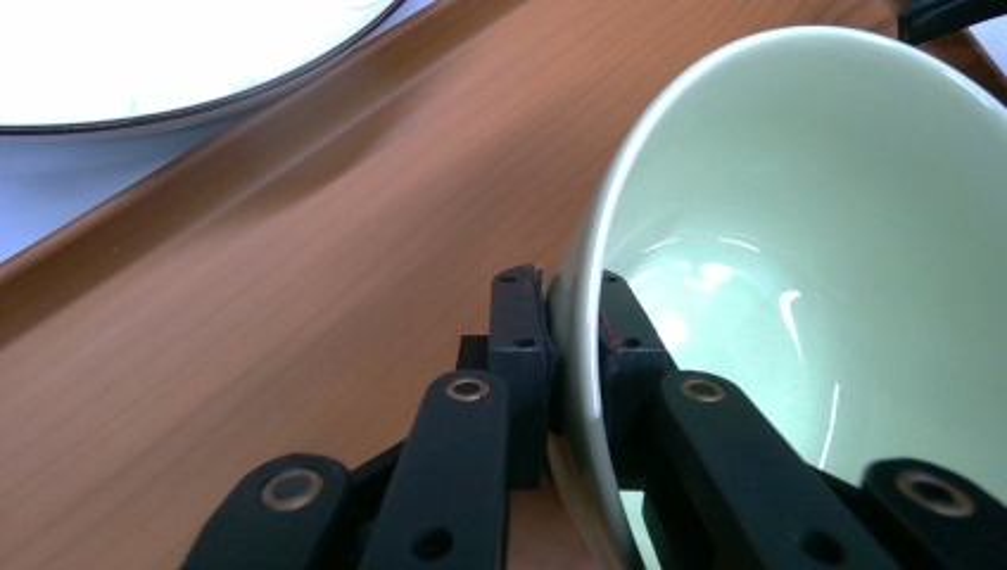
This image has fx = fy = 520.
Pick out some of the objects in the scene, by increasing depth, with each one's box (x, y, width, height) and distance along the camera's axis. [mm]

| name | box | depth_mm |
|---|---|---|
| white plate | [0, 0, 399, 131] | 108 |
| brown wooden tray | [0, 0, 893, 568] | 117 |

